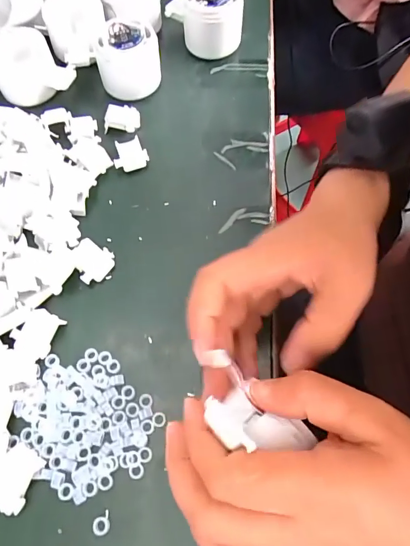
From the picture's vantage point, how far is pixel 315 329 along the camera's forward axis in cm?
22.2

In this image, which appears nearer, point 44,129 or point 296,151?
point 44,129

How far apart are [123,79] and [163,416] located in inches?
11.76

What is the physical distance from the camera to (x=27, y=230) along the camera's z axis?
303 mm

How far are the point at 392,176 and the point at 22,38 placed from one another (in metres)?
0.345

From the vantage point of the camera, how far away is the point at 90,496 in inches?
9.44

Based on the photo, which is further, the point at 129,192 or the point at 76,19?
the point at 76,19

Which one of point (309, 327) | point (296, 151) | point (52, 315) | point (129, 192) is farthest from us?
point (296, 151)

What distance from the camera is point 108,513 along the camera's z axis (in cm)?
23.8

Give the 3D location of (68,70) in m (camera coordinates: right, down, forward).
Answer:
(-0.129, -0.192, 0.368)

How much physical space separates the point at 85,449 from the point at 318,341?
0.156 metres

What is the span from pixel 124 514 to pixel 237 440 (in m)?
0.105

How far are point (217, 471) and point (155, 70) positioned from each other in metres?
0.350

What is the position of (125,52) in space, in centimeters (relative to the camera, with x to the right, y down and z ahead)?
(-7.1, -19.6, 34.6)

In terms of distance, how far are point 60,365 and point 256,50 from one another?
0.366 metres

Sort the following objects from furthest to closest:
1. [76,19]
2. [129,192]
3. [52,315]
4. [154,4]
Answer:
[154,4], [76,19], [129,192], [52,315]

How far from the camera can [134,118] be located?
367 millimetres

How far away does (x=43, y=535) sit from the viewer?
23.3 cm

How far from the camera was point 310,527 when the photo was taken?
0.568 feet

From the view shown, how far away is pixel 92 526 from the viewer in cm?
23.4

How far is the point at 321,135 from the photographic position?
81.3cm

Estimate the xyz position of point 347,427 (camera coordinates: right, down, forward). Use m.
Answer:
(0.064, 0.069, 0.187)

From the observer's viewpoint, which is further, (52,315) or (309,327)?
(52,315)
